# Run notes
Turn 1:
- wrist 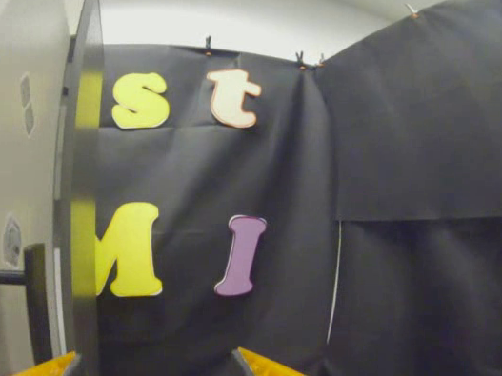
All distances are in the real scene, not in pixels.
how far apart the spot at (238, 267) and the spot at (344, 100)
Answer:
approximately 0.736 m
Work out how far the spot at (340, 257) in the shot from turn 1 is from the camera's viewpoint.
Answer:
approximately 0.990 m
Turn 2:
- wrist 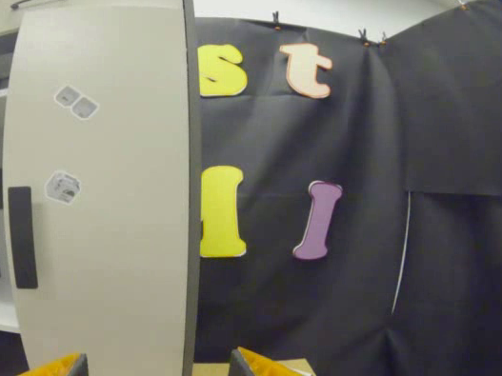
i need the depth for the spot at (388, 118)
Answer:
approximately 1.016 m
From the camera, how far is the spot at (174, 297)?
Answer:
approximately 0.376 m
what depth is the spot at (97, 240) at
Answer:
approximately 0.350 m
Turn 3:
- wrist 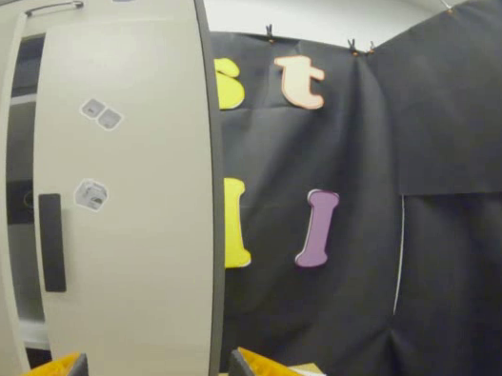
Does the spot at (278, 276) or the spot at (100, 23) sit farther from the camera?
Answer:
the spot at (278, 276)
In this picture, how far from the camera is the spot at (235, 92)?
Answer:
approximately 1.014 m
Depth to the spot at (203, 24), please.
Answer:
approximately 0.435 m
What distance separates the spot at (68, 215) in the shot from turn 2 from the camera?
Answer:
approximately 0.340 m
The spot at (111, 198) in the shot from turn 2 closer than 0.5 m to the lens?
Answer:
yep
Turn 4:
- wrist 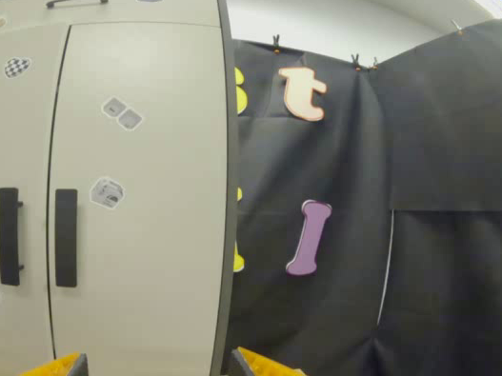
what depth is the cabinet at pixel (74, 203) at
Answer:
approximately 0.326 m
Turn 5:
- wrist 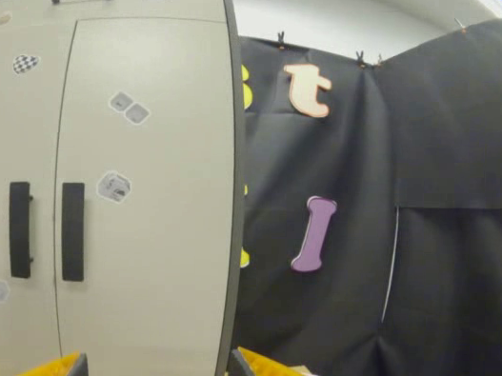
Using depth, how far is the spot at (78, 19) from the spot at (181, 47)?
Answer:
approximately 0.185 m
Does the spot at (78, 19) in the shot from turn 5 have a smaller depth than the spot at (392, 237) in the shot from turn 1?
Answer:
yep
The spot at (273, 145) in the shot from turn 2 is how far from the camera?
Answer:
approximately 0.961 m
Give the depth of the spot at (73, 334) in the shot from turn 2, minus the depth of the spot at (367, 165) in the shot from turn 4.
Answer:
-0.772 m
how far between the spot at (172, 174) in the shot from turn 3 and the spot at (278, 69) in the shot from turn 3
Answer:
approximately 0.851 m
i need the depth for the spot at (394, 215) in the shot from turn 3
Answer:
approximately 1.047 m
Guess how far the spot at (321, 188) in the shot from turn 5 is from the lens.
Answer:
approximately 1.052 m
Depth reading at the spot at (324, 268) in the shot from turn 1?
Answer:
approximately 0.981 m
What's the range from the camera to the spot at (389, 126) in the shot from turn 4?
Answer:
approximately 1.108 m
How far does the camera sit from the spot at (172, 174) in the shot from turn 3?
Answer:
approximately 0.388 m
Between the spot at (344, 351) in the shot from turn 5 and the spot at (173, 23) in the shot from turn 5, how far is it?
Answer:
approximately 1.283 m
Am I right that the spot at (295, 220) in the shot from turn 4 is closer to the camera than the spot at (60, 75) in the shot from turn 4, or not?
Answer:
nope
